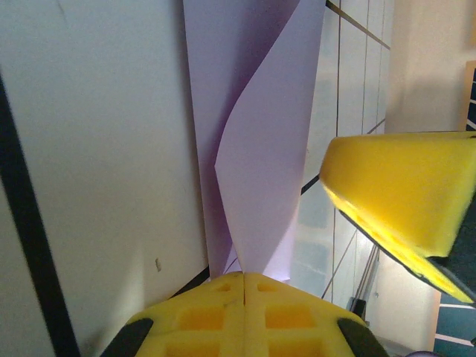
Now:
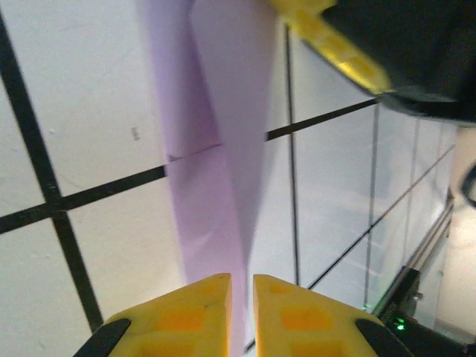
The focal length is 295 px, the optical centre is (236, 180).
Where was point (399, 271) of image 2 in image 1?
[350, 305]
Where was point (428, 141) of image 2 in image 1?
hidden
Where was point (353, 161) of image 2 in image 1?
[322, 221]
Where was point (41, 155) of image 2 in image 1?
[66, 329]
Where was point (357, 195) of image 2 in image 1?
[324, 251]
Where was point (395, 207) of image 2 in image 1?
[347, 249]
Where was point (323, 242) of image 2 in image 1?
hidden
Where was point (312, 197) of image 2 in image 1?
[295, 266]
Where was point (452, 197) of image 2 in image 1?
hidden
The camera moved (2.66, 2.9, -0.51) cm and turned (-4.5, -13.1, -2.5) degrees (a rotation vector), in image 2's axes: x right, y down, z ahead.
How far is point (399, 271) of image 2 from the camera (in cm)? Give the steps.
Match in image 1: (350, 305)
Lens distortion: small
Corrected for the turn = (350, 305) rotated by (4.5, 13.1, 2.5) degrees = (425, 299)
Shift in y = 299 − 271 = 28 px
Pixels from centre = 299 − 180 = 119 px
Depth = (focal length × move down − pixels from centre × move ahead) ÷ shift = (295 × 2.9 − 119 × (-0.51)) ÷ 28 = (855.5 − (-60.69)) ÷ 28 = 916.19 ÷ 28 = 32.7 cm
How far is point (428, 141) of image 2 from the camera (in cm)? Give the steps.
Match in image 1: hidden, so can't triangulate
Estimated depth ≈ 31.6 cm
